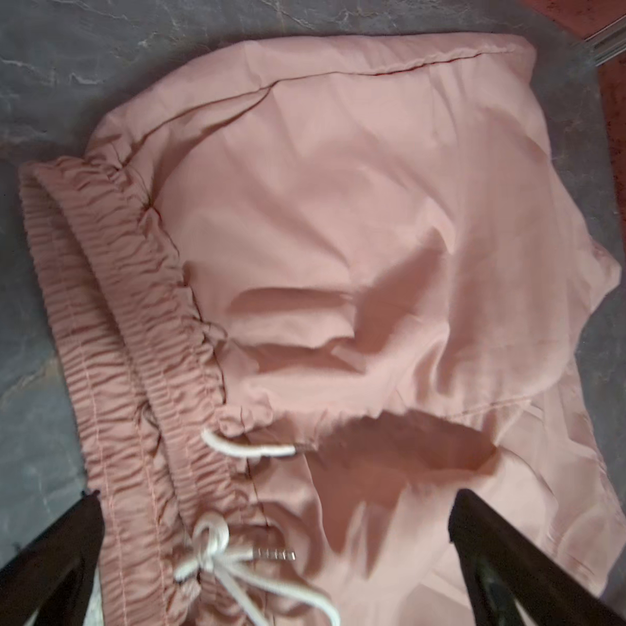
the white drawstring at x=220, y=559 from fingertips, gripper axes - Left 2.5 cm, down 8.1 cm, forward 3.6 cm
